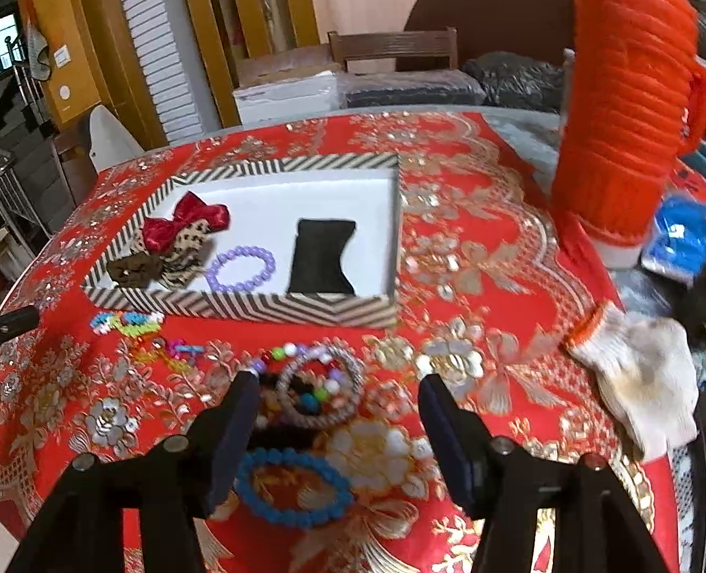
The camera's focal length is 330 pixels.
Input: Give me the range from the camera to the point at 396,171. Reply in plain English.
Output: The point at 396,171 has a depth from the camera of 15.0 inches.
Input: Estimate depth: the point at 332,210. Reply in plain English.
Output: Along the camera's viewing axis, the point at 332,210 is 14.2 inches out.
Input: i need the depth for the point at 385,129
Reply in plain English.
Output: The depth of the point at 385,129 is 20.9 inches.
